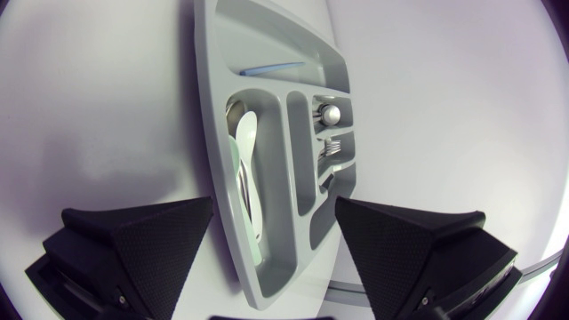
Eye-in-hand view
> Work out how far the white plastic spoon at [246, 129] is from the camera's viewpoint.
About 161 mm from the camera.
